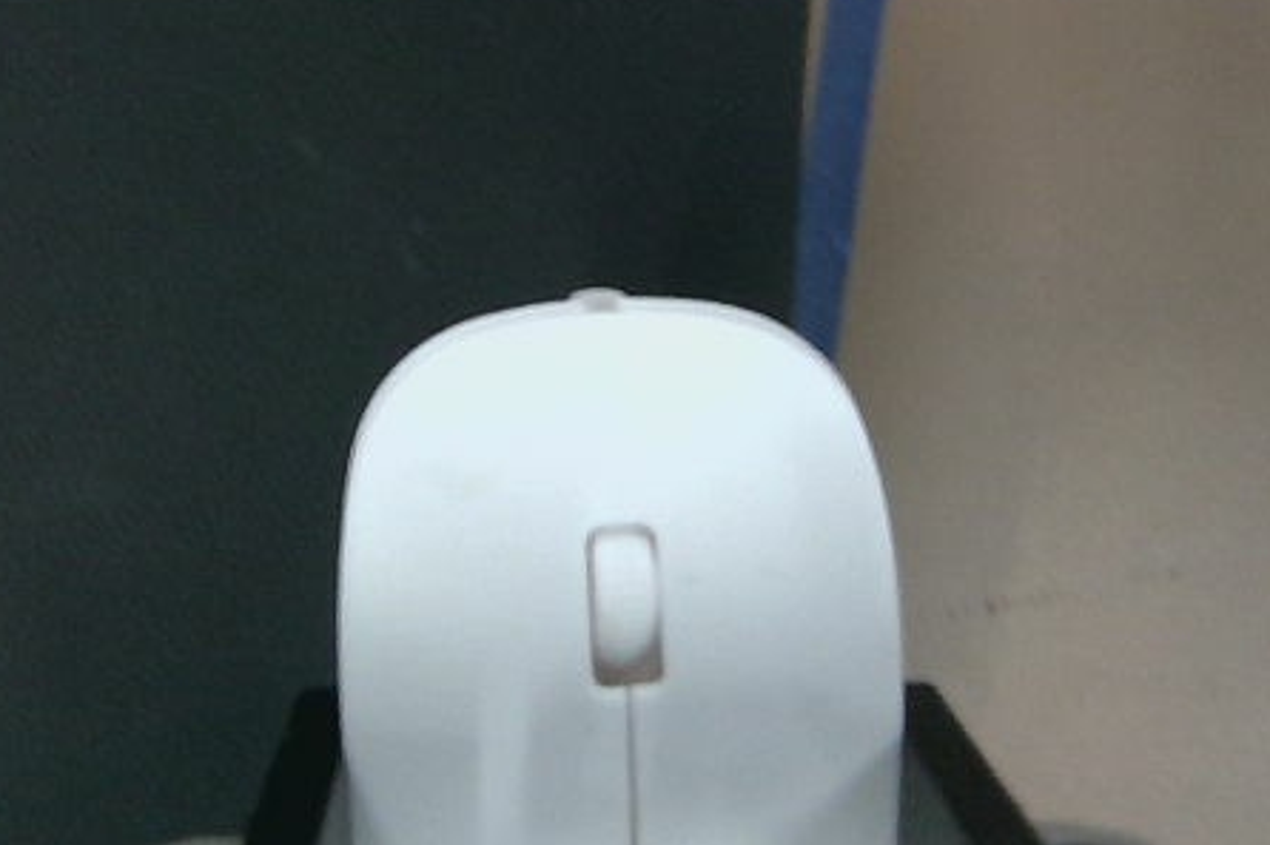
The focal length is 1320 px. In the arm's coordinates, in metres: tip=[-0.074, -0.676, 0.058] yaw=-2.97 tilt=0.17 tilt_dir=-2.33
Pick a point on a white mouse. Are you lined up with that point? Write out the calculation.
White mouse: at (622, 650)
Spot straight below the gripper: (613, 752)
Gap right in the picture: about -0.005 m
Gap up in the picture: about 0.020 m
Picture right, in the arm's axes = (cos(yaw), sin(yaw)) = (cos(-2.97), sin(-2.97)) = (-0.985, -0.171)
Picture up, in the arm's axes = (-sin(yaw), cos(yaw)) = (0.171, -0.985)
Move = gap right * picture right + gap up * picture up = -0.005 * (-0.985, -0.171) + 0.020 * (0.171, -0.985) = (0.008, -0.019) m
Target = tip + move = (-0.074, -0.676) + (0.008, -0.019) = (-0.066, -0.695) m
Length of the move = sqrt(0.008^2 + (-0.019)^2) = 0.021 m
Lined up (within 0.02 m)? 0.021 >= 0.02, so no
